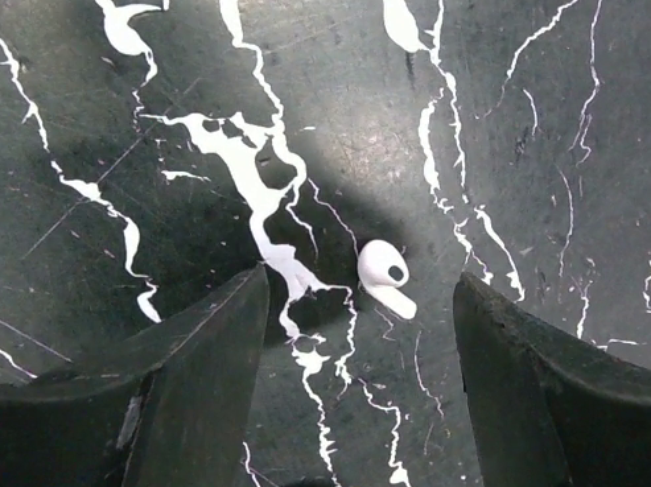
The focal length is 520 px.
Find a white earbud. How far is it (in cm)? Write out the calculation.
Position in the image: (382, 268)
Edge pixels: (364, 288), (408, 274)
Size in the image = √((408 - 364)² + (288 - 274)²) = 46 px
Real size ≈ 1.5 cm
Depth = focal length · real size / size in the image = 520 · 1.5 / 46 = 17.0 cm
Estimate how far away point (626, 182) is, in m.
0.191
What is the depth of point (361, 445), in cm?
18.5
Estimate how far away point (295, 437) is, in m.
0.174
